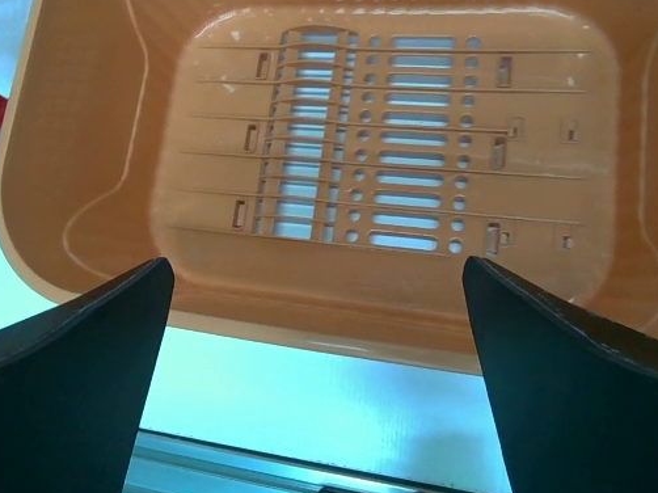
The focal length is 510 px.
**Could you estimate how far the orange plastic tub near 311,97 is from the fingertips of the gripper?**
I'd put it at 29.2 cm.

